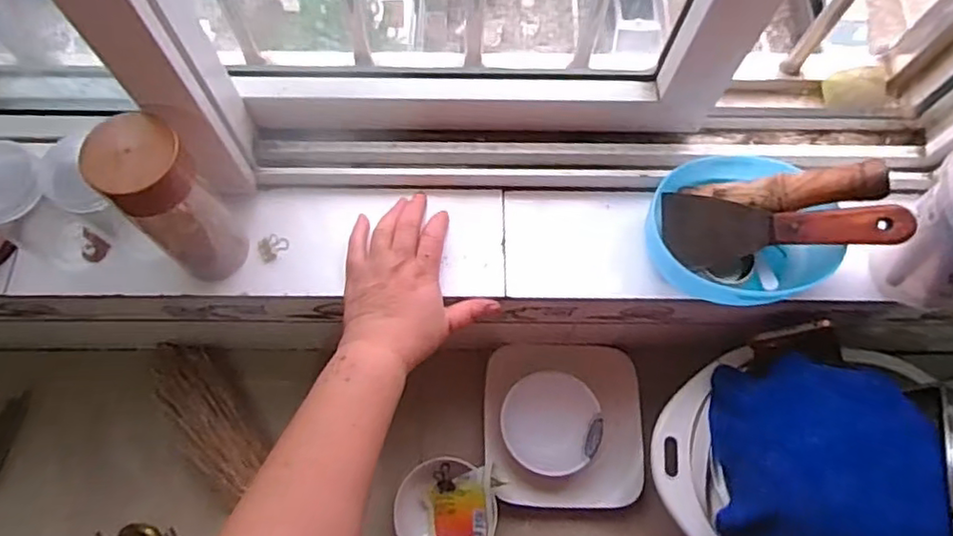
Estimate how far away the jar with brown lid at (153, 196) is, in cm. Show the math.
Endpoints: (93, 127), (245, 260)
Actual span ≈ 16.0 cm
Span in the image = √((245 − 93)² + (260 − 127)²) = 202 px
Focal length ≈ 630 px
Depth = focal length × actual span / span in the image = 630 × 16.0 / 202 = 49.9 cm
